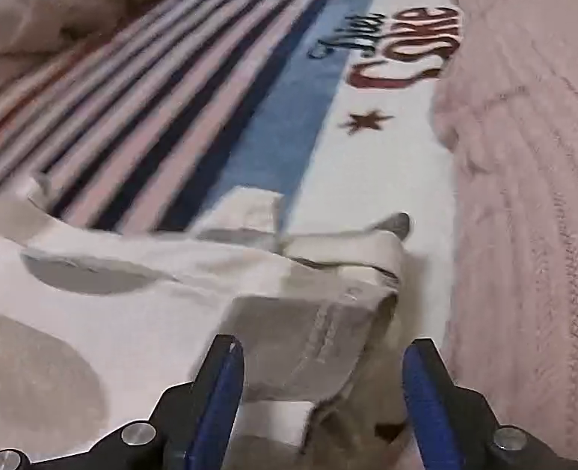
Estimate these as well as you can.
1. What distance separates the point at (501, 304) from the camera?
14.7 cm.
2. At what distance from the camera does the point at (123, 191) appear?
35.8 cm.
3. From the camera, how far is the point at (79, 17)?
76.7 cm.
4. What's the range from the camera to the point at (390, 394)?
17.4 cm.
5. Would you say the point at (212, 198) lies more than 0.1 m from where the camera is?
Yep.
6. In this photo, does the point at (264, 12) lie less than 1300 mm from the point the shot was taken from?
Yep.
